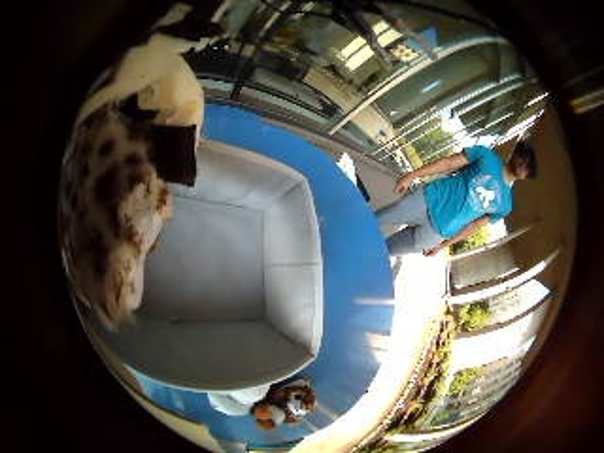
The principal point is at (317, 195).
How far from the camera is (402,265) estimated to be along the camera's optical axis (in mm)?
2410

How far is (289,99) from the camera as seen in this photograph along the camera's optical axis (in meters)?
1.302

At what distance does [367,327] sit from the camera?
0.365m

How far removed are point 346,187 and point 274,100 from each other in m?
1.239

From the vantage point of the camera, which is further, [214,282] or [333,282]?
[333,282]

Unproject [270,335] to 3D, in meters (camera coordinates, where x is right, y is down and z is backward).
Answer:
(-0.061, 0.179, -0.152)

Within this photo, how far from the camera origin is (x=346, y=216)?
46.8 cm

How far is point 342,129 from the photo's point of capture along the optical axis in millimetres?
1941

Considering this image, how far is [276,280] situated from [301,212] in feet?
0.375

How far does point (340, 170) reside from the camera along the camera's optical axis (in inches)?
21.20

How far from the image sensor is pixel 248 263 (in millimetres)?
232

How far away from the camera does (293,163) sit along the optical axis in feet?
1.305

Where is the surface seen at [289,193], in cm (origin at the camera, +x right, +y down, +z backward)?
(-3.6, -2.3, -20.8)

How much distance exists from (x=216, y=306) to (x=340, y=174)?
0.532 m

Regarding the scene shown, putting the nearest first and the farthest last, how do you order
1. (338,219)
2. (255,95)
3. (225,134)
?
(225,134), (338,219), (255,95)

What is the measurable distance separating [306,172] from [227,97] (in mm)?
1090

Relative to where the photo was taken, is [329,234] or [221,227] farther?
[329,234]

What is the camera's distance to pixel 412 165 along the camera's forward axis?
14.652ft

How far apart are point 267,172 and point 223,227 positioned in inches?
5.65

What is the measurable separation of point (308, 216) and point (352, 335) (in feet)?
1.349

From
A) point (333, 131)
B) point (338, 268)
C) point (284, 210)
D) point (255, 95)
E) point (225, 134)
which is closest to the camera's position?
point (284, 210)

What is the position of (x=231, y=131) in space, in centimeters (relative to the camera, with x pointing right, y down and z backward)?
(-21.3, -19.9, -30.1)

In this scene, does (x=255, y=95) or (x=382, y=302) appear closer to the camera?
(x=382, y=302)
